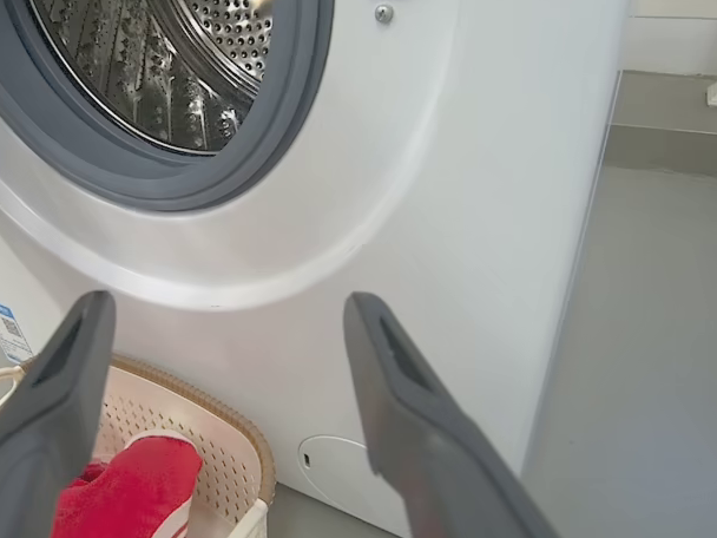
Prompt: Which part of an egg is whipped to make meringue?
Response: The egg white

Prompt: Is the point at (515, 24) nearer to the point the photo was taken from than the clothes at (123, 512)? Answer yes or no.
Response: yes

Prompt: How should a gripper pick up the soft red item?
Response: Pinch a fold of the fabric gently but firmly, then lift it straight up so it doesn't snag.

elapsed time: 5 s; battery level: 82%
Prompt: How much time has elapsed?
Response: The elapsed time is 5 seconds.

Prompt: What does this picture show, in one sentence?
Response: A two-fingered grey gripper is in front of a white washing machine, with a laundry basket holding a red fabric item below.

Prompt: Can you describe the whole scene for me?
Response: A white front-loading washing machine fills most of the view, with its round opening showing a shiny metal drum. Below it on the left is a light-coloured perforated basket with a tan rim, holding something red and white. Two grey gripper fingers reach in from the bottom, and a grey floor is visible on the right.

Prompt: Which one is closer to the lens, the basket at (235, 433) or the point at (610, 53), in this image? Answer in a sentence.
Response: The point at (610, 53) is closest.

